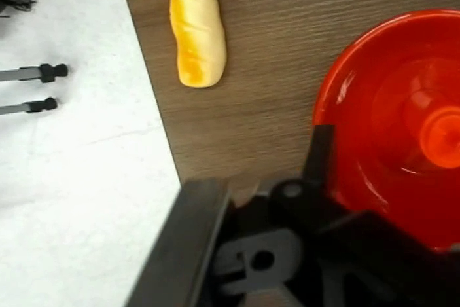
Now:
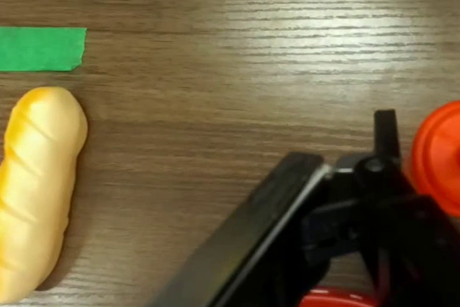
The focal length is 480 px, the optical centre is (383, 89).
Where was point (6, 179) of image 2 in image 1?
[181, 6]
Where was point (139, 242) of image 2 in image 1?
[274, 32]
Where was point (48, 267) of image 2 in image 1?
[224, 60]
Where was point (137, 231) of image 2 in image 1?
[270, 26]
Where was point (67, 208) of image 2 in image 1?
[220, 22]
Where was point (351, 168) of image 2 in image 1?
on the gripper
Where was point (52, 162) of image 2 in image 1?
out of view
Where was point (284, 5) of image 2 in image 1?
out of view
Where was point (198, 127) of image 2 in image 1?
out of view
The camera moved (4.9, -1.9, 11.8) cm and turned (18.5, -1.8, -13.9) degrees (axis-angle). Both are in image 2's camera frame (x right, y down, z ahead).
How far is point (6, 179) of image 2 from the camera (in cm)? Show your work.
In image 1: (181, 6)
Lens distortion: small
Corrected for the turn = (181, 6) rotated by (-18.5, 1.8, 13.9) degrees = (208, 118)
Parallax in x = 208 - 6 = 202 px
Pixels from centre = 208 - 383 = -175 px
Depth = (focal length * move right - pixels from centre * move ahead) / parallax = (480 * 4.9 - (-175) * 11.8) / 202 = (2352 - (-2065)) / 202 = 4417 / 202 = 21.9 cm
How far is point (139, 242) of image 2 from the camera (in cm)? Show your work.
In image 1: (274, 32)
Lens distortion: small
Corrected for the turn = (274, 32) rotated by (-18.5, 1.8, 13.9) degrees = (287, 164)
Parallax in x = 287 - 139 = 148 px
Pixels from centre = 287 - 383 = -96 px
Depth = (focal length * move right - pixels from centre * move ahead) / parallax = (480 * 4.9 - (-96) * 11.8) / 148 = (2352 - (-1132.8)) / 148 = 3484.8 / 148 = 23.5 cm
